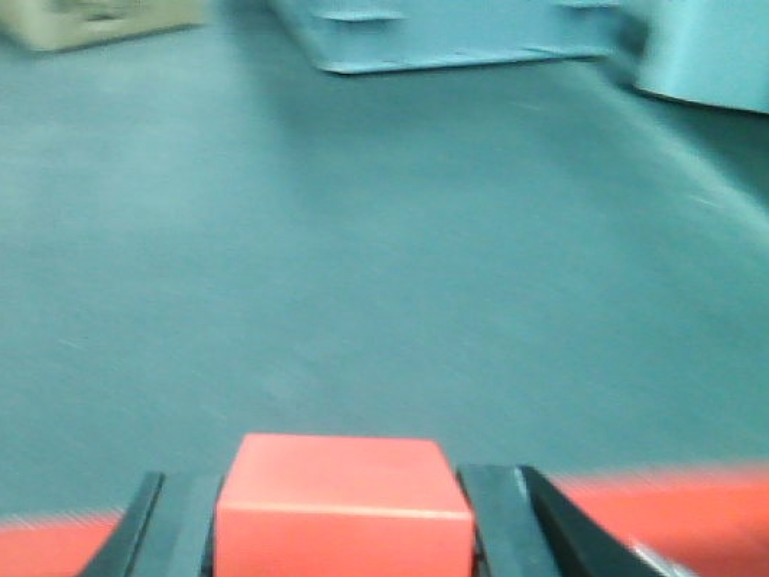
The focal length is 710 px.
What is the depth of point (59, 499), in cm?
38.9
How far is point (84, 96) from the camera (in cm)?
82.2
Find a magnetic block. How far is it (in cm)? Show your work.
Position in the image: (346, 534)
Endpoints: (215, 564), (470, 566)
Apparent size = √((470 − 215)² + (566 − 564)²) = 255 px
Real size ≈ 3.2 cm
Depth = focal length × real size ÷ apparent size = 710 × 3.2 ÷ 255 = 8.9 cm
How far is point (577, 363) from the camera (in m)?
0.483
